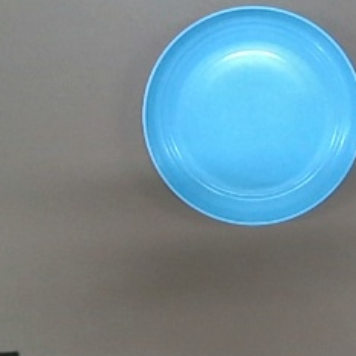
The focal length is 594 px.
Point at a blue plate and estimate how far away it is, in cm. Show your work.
Pixel: (254, 115)
Endpoints: (253, 6), (253, 225)
Span in pixels = 225 - 6 = 219 px
True span ≈ 19.7 cm
Depth = focal length × true span / span in pixels = 594 × 19.7 / 219 = 53.4 cm
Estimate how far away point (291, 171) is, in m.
0.554
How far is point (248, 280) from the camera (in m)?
0.579
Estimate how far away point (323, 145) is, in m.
0.548
